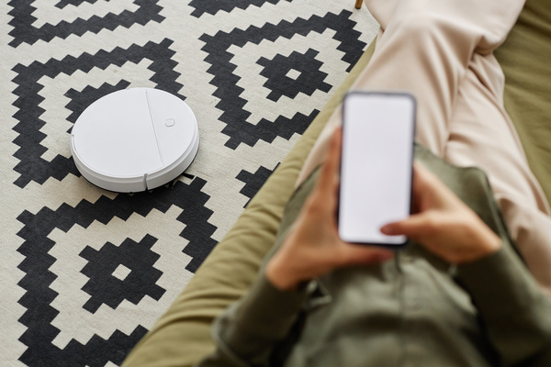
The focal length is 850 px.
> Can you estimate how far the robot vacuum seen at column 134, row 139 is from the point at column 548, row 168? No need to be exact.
105 cm
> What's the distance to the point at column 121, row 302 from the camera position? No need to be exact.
205 cm
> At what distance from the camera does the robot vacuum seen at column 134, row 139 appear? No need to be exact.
222 cm
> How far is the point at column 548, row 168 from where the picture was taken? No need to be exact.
171 cm
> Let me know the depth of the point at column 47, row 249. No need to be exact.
214 cm
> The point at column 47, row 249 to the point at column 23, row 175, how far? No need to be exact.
26 cm
